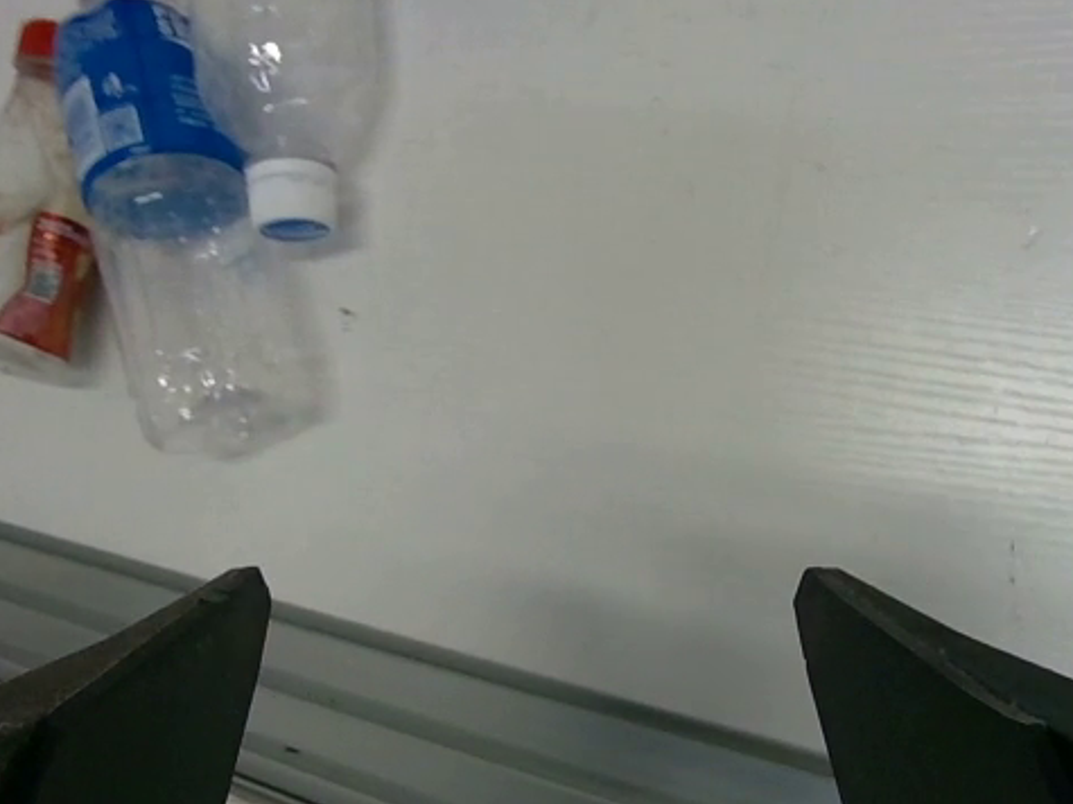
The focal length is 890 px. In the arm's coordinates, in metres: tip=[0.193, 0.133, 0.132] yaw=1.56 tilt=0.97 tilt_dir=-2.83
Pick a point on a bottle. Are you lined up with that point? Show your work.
Bottle: pixel (285, 23)
Where the gripper would land if it went straight down: (726, 545)
Offset right in the image: about -0.148 m
Offset up in the image: about 0.189 m
Image right, in the arm's axes = (cos(yaw), sin(yaw)) = (cos(1.56), sin(1.56)) = (0.011, 1.000)
Image up, in the arm's axes = (-sin(yaw), cos(yaw)) = (-1.000, 0.011)
Move = offset right * image right + offset up * image up = -0.148 * (0.011, 1.000) + 0.189 * (-1.000, 0.011) = (-0.191, -0.146) m
Goal = tip + move = (0.193, 0.133) + (-0.191, -0.146) = (0.002, -0.013) m
Length of the move = sqrt((-0.191)^2 + (-0.146)^2) = 0.240 m
Lined up (within 0.02 m)? 0.240 >= 0.02, so no
